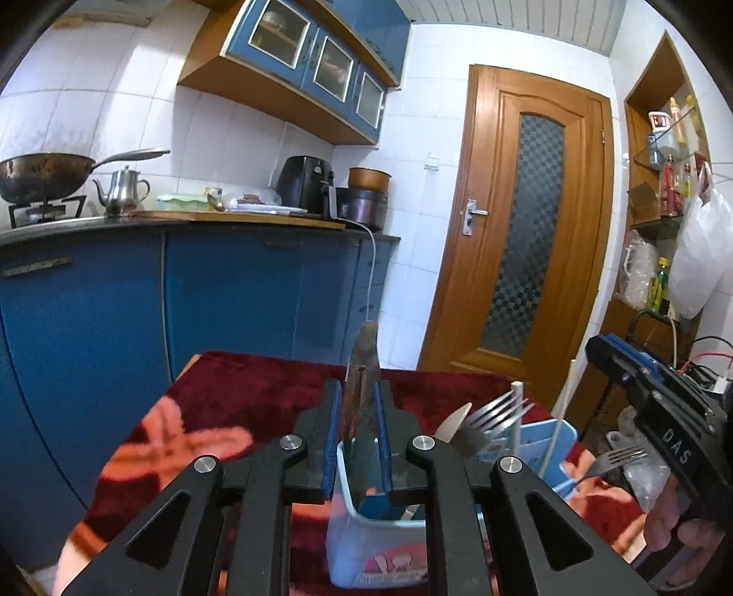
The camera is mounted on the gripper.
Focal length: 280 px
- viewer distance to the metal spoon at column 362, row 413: 5.3 inches
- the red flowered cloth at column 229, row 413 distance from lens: 11.1 inches
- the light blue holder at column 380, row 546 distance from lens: 4.1 inches
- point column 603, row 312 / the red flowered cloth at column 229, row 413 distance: 61.6 inches
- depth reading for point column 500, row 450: 6.8 inches
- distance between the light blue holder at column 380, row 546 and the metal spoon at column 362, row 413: 2.8 inches
